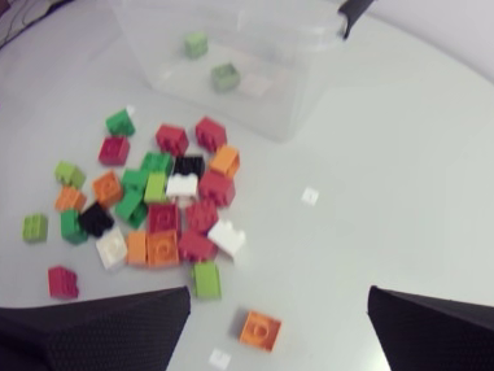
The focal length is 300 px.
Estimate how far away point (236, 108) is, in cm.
32.7
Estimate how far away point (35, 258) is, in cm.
27.3
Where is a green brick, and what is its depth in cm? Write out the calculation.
Position in the image: (204, 273)
Opposite edges: (203, 262), (208, 297)
Size in pixels = √((208 - 203)² + (297 - 262)²) = 35 px
Real size ≈ 3.2 cm
Distance from the camera = focal length × real size / size in pixels = 300 × 3.2 / 35 = 27.4 cm
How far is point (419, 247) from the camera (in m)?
0.316
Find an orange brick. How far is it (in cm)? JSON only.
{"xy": [162, 252], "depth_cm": 27.6}
